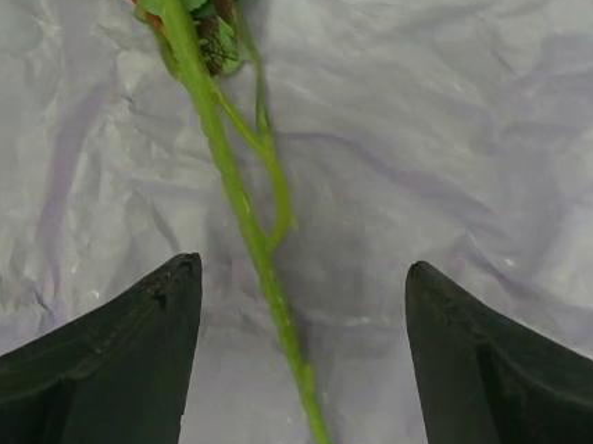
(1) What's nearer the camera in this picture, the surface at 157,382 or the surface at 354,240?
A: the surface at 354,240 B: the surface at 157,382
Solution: B
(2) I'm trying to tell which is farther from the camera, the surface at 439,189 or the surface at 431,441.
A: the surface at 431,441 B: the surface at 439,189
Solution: B
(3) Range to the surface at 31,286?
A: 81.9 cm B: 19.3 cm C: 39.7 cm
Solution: B
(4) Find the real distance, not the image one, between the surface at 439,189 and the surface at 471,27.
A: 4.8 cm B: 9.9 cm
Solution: A
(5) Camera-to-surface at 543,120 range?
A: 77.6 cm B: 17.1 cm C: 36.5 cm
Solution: B
